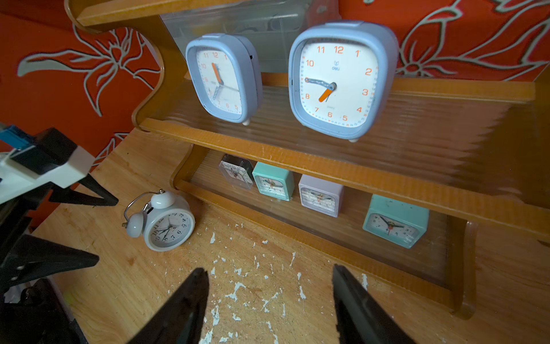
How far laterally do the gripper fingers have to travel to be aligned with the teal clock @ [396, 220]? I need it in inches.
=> 5.9 inches to the right.
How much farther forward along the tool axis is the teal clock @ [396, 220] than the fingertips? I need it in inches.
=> Approximately 4.6 inches.
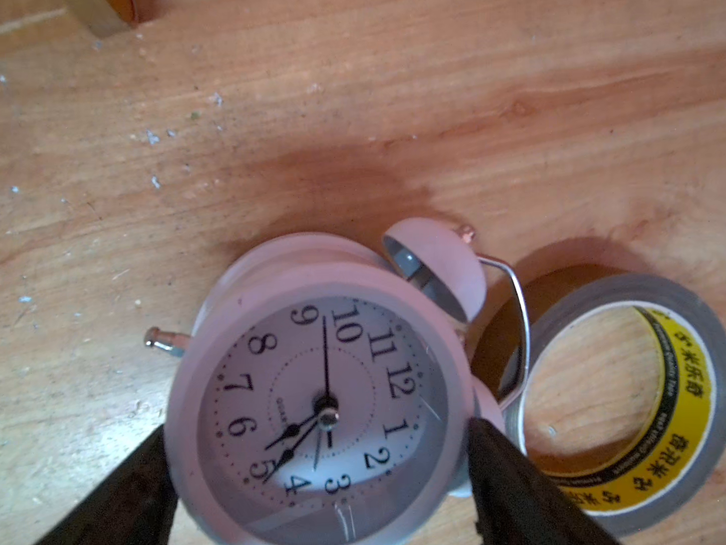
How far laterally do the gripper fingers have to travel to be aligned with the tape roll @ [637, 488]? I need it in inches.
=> 5.2 inches to the right.
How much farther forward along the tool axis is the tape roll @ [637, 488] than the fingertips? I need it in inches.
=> Approximately 0.9 inches.
